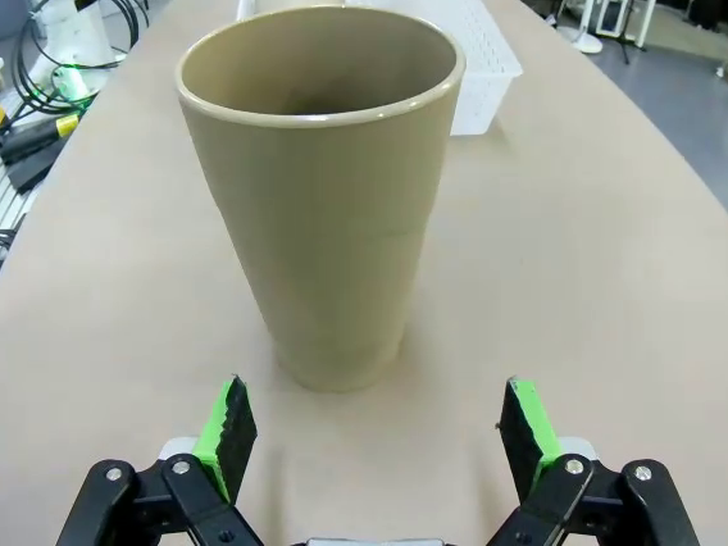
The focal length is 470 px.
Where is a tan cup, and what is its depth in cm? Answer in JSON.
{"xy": [353, 145], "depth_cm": 10.7}
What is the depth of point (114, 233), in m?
0.294
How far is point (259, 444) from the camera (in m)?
0.205
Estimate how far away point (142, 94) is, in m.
0.432
